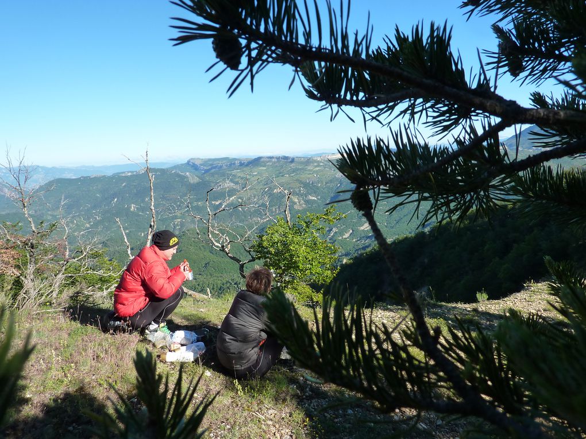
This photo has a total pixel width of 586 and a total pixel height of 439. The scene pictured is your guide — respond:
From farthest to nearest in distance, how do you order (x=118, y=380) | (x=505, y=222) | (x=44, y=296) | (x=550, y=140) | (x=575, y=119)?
(x=505, y=222)
(x=44, y=296)
(x=118, y=380)
(x=550, y=140)
(x=575, y=119)

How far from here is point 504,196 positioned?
5.20 feet

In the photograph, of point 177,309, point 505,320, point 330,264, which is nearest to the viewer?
point 505,320

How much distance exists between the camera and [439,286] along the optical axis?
30.8 meters

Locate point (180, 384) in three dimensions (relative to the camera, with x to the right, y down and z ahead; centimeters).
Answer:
(-21, 30, 60)

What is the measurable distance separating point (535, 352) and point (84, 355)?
4957 millimetres

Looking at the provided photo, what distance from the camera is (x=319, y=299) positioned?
29.5ft

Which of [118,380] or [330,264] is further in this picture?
[330,264]

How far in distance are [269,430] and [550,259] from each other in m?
3.13

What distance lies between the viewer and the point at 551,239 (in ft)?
46.0

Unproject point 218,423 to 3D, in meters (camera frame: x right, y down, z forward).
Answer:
(-0.77, 2.10, 3.37)

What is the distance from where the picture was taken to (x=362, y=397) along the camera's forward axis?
650 mm

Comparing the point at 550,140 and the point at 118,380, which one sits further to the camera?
the point at 118,380

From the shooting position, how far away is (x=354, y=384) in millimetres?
625

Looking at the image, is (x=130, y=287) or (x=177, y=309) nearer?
(x=130, y=287)

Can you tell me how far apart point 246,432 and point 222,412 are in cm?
39

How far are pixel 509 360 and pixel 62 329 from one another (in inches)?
244

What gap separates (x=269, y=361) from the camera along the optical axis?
169 inches

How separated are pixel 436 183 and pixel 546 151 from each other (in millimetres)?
384

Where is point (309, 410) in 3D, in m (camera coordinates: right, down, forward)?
(0.19, 2.19, 3.75)

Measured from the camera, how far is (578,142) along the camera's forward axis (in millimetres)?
994

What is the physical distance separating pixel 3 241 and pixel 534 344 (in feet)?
36.8

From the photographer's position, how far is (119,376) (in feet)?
12.5
